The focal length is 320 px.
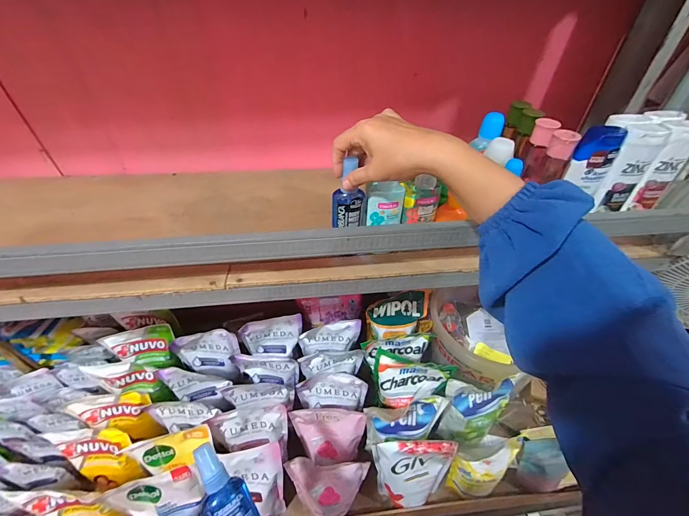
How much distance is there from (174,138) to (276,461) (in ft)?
1.945

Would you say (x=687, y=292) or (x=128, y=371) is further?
(x=687, y=292)

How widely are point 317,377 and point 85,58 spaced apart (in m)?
0.654

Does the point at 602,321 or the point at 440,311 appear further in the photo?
the point at 440,311

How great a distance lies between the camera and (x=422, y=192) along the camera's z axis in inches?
17.08

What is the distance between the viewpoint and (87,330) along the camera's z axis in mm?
717

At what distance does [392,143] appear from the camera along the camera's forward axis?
0.319 metres

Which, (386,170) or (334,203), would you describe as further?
(334,203)

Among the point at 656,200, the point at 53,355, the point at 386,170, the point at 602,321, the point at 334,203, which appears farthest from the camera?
the point at 53,355

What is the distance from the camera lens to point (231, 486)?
320 mm

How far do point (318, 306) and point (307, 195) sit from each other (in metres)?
0.275

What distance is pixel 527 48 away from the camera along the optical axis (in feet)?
1.853

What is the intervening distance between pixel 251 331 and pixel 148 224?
0.963ft

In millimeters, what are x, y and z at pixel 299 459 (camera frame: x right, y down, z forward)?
(-70, 315, 502)

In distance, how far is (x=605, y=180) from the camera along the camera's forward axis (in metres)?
0.446

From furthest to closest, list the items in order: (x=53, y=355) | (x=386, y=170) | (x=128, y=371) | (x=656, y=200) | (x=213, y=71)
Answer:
(x=53, y=355), (x=128, y=371), (x=213, y=71), (x=656, y=200), (x=386, y=170)

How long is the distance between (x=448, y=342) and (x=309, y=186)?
417 mm

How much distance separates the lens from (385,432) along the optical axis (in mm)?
578

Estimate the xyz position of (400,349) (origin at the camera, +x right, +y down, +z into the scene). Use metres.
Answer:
(0.117, 0.190, 0.672)

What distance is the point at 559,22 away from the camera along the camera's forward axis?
0.537 m

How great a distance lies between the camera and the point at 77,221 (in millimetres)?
509

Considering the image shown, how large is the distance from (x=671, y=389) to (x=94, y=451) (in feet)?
2.466

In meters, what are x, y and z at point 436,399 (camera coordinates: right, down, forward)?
(0.154, 0.239, 0.543)
